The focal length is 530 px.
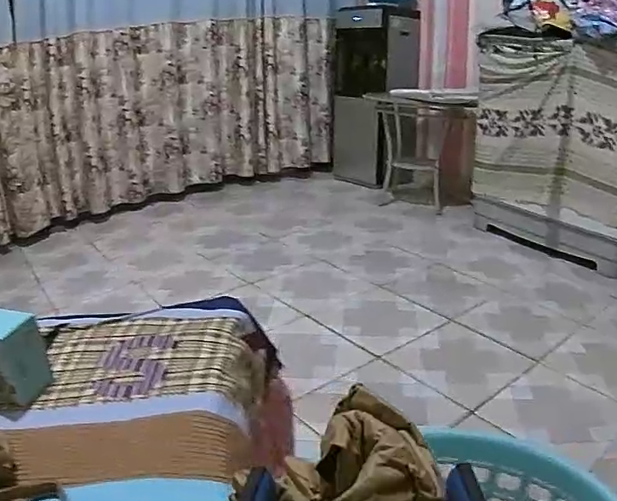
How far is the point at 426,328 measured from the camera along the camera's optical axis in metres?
1.461

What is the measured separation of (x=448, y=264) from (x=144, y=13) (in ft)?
6.304

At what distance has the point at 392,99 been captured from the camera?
8.235 feet

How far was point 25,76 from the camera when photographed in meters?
2.091

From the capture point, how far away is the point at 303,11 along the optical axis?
2.872 metres

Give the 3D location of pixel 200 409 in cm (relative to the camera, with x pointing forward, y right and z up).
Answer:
(39.3, -8.7, -12.2)

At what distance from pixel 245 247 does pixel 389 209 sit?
0.789m

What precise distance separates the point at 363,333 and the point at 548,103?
1.161 m

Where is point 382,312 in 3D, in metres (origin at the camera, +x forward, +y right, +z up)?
(1.558, 0.222, -0.185)

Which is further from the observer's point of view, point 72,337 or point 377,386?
point 377,386

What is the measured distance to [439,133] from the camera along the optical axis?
2670 mm

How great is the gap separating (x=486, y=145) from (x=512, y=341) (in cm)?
102.7

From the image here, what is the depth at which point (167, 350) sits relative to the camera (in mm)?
480

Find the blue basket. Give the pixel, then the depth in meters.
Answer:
[576, 488], 0.280 meters

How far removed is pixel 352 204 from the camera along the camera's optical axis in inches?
102.51

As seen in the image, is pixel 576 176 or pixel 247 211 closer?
pixel 576 176

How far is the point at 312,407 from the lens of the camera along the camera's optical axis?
1.144 m

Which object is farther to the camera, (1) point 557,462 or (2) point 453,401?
(2) point 453,401
